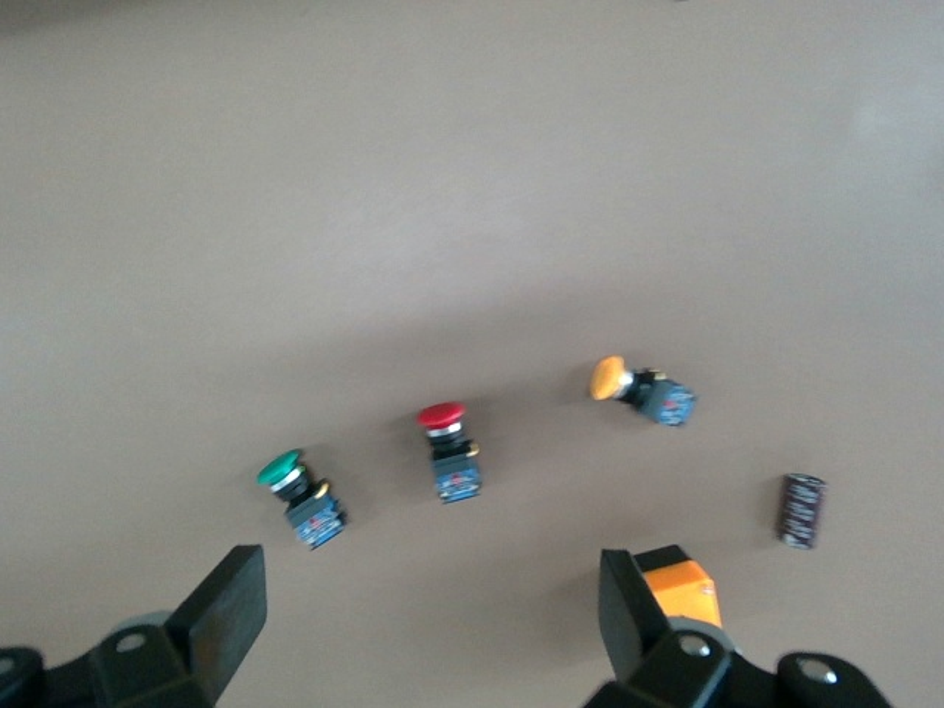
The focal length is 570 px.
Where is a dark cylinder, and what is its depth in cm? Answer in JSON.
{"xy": [801, 512], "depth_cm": 50.9}
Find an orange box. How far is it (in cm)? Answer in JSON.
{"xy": [682, 587], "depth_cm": 47.0}
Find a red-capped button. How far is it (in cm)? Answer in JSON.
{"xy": [450, 450], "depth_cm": 47.9}
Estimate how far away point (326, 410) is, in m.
0.491
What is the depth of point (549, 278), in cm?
48.5
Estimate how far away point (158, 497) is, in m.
0.492
